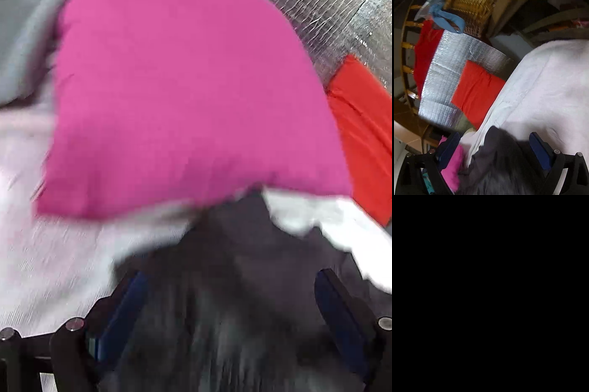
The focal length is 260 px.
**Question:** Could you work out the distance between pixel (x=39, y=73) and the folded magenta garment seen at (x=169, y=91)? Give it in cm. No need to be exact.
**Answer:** 18 centimetres

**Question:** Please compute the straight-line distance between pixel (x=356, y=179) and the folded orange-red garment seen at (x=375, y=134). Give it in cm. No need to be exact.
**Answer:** 17 centimetres

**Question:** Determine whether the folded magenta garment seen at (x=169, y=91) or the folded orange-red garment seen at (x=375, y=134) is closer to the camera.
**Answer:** the folded magenta garment

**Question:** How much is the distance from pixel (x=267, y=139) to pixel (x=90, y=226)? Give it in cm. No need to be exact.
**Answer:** 21 centimetres

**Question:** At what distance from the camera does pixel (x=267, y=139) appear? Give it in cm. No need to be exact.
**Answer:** 28 centimetres

